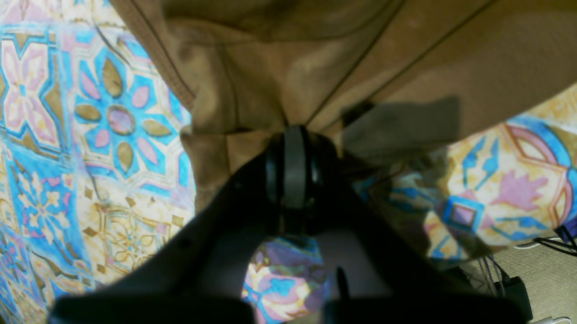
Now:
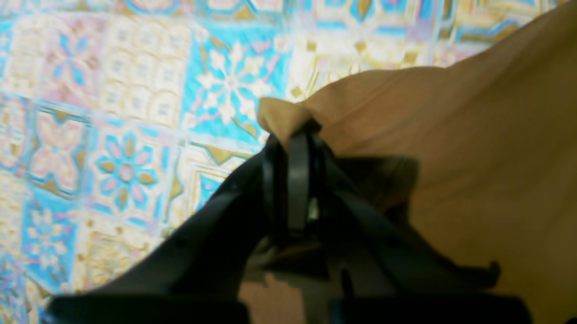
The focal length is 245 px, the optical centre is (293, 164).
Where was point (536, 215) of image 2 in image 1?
out of view
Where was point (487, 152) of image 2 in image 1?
out of view
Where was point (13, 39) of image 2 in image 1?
out of view
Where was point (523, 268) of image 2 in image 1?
out of view
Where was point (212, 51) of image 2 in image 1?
out of view
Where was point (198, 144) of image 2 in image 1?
out of view
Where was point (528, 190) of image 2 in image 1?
out of view
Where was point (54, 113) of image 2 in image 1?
out of view
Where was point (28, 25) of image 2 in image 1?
out of view
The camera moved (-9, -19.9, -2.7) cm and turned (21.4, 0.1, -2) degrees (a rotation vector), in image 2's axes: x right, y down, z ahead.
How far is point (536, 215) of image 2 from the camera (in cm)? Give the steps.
In image 1: out of view, so can't triangulate
Estimated depth ≈ 12.2 cm
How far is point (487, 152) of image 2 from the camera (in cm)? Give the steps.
In image 1: out of view, so can't triangulate
Estimated depth ≈ 12.5 cm
